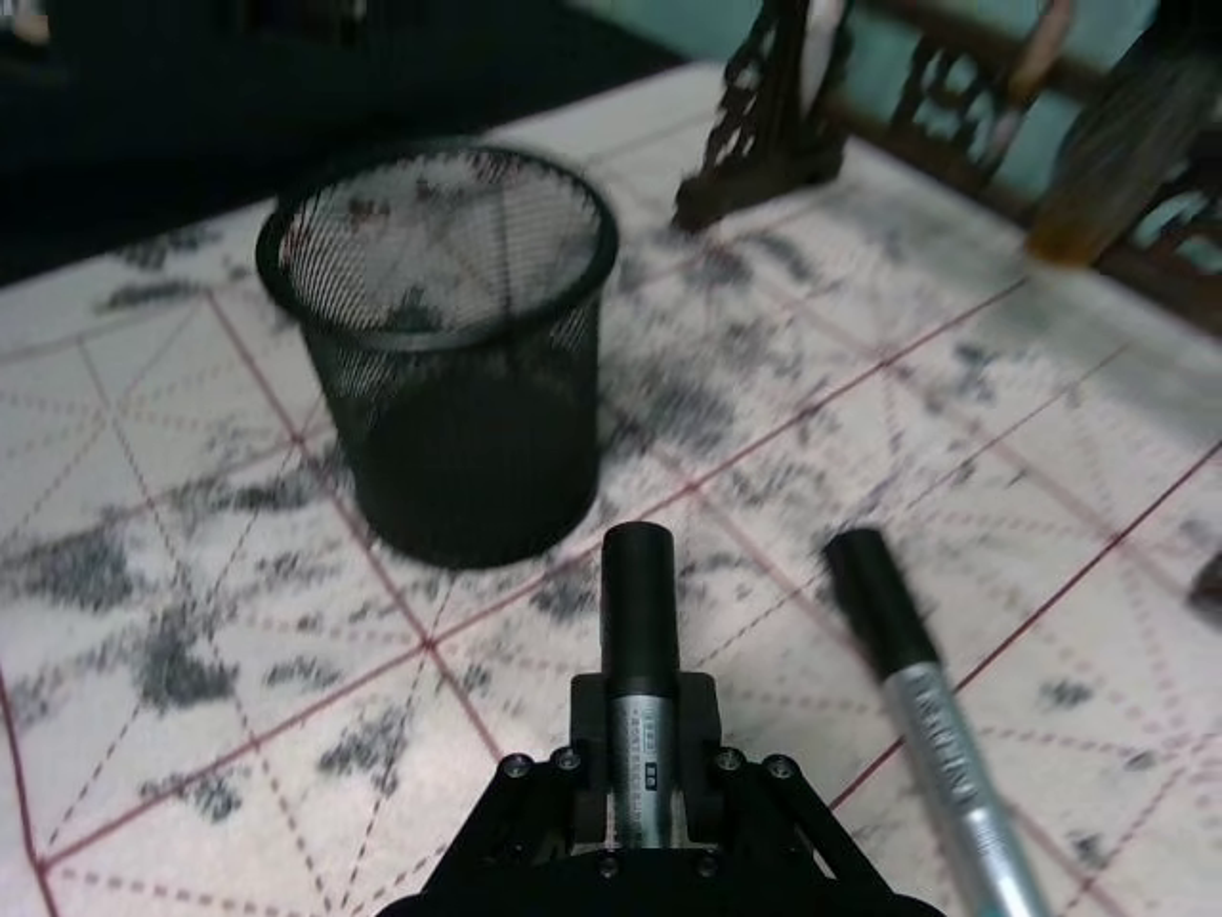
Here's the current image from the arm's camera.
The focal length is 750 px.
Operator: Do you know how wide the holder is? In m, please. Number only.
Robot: 0.076
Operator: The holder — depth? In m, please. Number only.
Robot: 0.162
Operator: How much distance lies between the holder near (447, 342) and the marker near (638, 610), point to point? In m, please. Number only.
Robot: 0.072
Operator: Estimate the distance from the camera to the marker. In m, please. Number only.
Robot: 0.167
